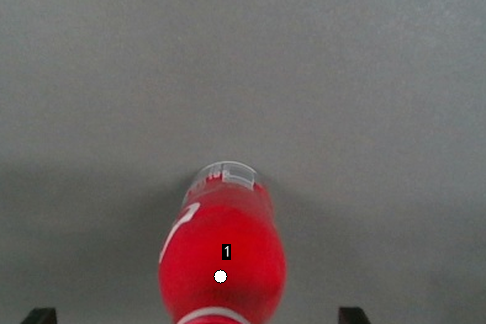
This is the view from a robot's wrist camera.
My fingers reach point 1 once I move 0.4 in right, 0.5 in up and 0.0 in forward.
